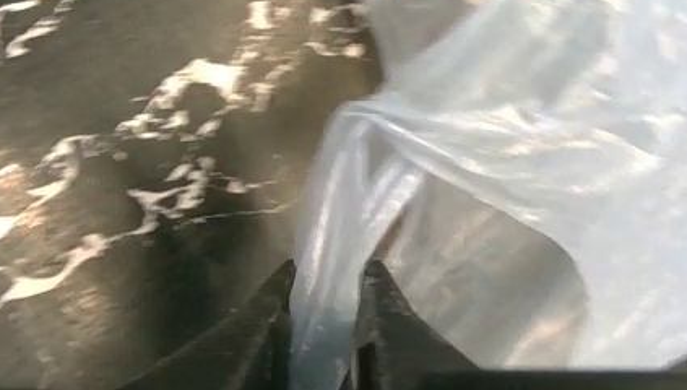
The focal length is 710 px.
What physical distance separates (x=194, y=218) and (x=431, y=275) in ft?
0.24

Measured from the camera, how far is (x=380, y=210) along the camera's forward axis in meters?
0.20

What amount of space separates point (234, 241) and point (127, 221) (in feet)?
0.10

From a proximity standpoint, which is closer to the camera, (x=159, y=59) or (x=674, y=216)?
(x=159, y=59)

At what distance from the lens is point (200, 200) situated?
0.20 metres

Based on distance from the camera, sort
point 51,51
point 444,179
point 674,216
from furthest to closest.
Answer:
point 674,216 → point 444,179 → point 51,51

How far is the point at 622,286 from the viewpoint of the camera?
231mm

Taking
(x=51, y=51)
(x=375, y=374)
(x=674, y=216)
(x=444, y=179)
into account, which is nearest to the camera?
(x=375, y=374)

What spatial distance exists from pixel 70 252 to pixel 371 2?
0.11 m

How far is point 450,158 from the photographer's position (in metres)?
0.20

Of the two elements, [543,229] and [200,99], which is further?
[543,229]

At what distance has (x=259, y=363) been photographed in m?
0.09

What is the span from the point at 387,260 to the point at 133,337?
7.5 cm

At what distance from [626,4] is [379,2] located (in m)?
0.08

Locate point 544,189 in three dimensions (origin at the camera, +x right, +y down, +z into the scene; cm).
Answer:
(6.3, -0.2, 21.7)

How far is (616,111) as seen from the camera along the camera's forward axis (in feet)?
0.72

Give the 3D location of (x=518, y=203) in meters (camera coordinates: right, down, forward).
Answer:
(0.054, 0.003, 0.215)

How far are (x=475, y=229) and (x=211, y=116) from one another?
0.09 meters

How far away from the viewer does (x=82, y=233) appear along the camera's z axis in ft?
0.63

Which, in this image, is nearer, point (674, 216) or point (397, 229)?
point (397, 229)

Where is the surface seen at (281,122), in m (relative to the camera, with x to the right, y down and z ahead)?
(-0.017, -0.021, 0.202)

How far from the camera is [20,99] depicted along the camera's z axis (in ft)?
0.60

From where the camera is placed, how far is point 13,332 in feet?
0.62
